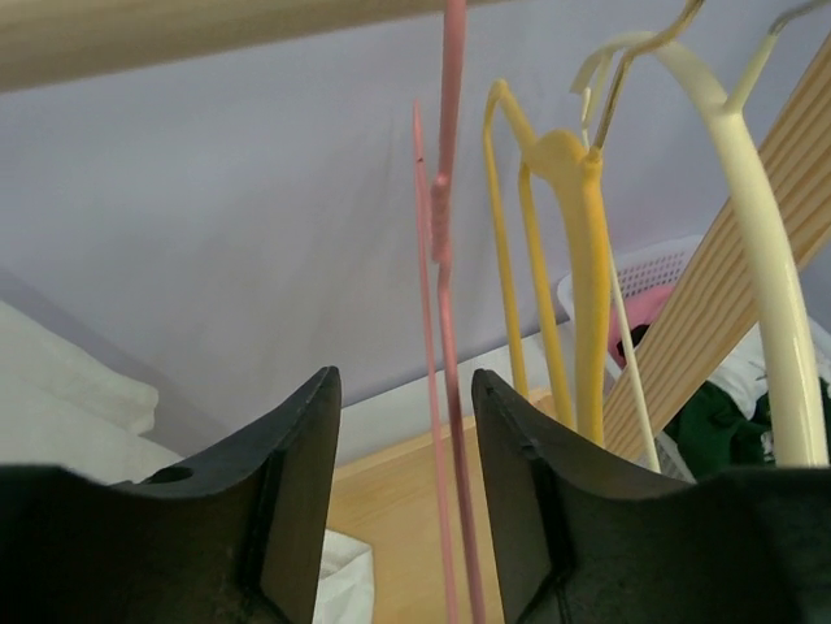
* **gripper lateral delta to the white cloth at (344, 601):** left: 2.7 inches
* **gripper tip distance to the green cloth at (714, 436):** 17.4 inches
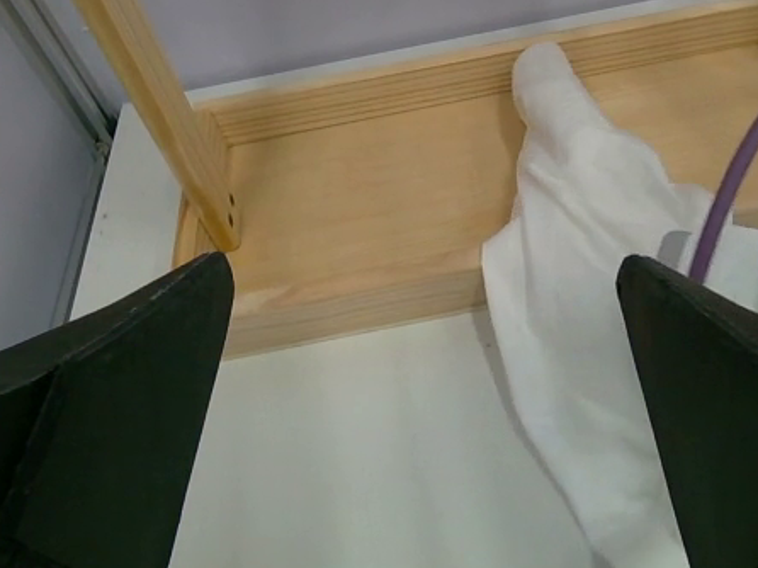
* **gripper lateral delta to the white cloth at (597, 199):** right: 4.1 inches
